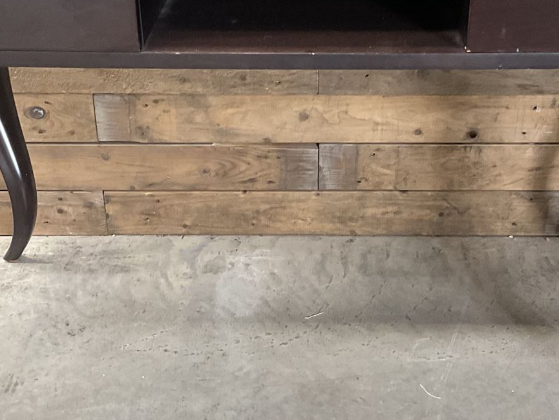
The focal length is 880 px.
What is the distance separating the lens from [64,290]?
164cm

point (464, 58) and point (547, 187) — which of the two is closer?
point (464, 58)

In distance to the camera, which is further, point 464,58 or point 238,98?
point 238,98

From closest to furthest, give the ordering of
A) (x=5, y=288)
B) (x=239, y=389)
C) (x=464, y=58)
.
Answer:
(x=464, y=58) < (x=239, y=389) < (x=5, y=288)

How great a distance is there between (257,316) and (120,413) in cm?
32

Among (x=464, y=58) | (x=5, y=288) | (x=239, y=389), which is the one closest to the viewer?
(x=464, y=58)

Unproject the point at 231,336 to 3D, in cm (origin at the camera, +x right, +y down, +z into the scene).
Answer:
(-8, 22, 151)

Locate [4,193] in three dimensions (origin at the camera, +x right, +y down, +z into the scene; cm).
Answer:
(-55, -3, 178)

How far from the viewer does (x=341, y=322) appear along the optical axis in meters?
1.54

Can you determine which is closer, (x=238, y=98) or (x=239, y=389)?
(x=239, y=389)

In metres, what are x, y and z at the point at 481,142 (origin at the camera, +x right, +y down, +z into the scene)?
(0.39, -0.13, 1.67)

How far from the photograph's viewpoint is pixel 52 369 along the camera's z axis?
1.45 meters

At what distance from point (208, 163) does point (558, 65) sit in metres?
0.88

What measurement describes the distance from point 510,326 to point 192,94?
716mm

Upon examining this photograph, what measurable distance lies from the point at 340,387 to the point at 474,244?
51 centimetres

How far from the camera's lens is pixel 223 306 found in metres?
1.59

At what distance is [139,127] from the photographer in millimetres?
1688

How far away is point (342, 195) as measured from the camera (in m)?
1.75

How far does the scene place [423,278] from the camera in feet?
5.41

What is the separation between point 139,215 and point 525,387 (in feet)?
2.72

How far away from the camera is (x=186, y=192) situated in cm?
176

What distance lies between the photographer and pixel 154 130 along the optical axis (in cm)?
169

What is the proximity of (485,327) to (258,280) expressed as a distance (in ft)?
1.40
